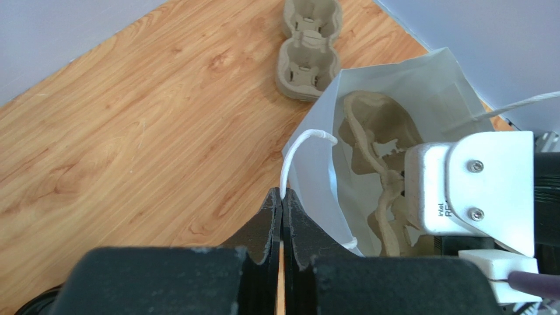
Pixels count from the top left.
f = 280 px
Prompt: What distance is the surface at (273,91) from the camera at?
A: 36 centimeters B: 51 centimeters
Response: B

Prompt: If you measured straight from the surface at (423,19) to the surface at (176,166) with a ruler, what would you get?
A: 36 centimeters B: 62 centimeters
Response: B

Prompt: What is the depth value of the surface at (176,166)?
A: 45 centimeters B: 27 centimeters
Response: A

